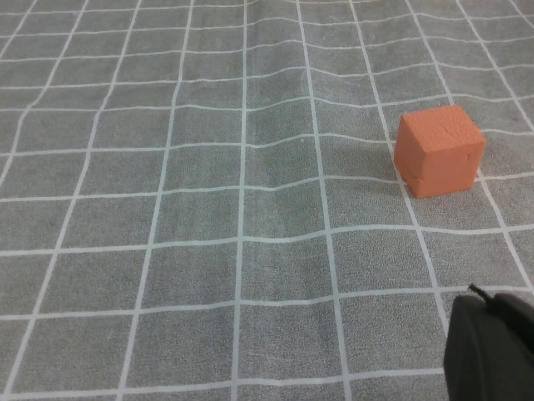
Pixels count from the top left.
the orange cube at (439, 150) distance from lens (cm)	26
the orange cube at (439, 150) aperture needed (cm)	5
